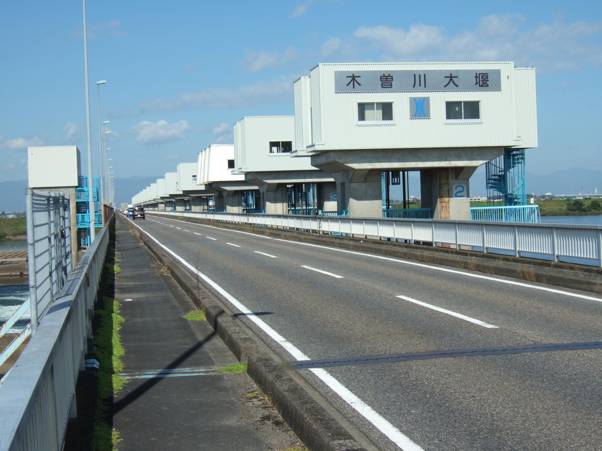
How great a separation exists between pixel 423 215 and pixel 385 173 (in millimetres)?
7632

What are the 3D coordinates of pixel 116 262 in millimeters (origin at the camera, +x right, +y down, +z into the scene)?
(-6747, 1341, 20297)

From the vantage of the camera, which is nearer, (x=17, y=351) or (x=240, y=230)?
(x=17, y=351)

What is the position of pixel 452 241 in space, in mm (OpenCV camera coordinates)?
(4727, 499, 17328)

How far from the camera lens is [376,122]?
30.4 meters

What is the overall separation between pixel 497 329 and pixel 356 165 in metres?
23.8

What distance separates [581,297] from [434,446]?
7.42 m

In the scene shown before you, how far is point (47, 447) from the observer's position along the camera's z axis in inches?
122

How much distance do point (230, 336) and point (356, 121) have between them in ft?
79.7

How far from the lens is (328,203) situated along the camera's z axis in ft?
193

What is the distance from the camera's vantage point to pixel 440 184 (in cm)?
3297

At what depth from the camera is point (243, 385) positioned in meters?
5.81

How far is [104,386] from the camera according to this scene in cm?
560

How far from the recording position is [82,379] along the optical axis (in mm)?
5309

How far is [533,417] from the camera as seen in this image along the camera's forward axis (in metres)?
4.52

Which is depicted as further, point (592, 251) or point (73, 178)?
point (73, 178)

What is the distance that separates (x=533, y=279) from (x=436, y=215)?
21.1m

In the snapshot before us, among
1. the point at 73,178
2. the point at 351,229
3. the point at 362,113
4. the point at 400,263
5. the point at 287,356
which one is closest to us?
the point at 287,356

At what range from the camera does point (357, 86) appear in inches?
1190

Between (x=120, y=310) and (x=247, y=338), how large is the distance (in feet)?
14.0

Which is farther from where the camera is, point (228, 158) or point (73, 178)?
point (228, 158)

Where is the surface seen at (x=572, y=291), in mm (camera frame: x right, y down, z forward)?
(5268, 1290, 10789)

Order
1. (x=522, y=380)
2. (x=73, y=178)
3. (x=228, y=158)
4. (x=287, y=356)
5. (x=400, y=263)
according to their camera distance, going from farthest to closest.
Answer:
(x=228, y=158) → (x=73, y=178) → (x=400, y=263) → (x=287, y=356) → (x=522, y=380)
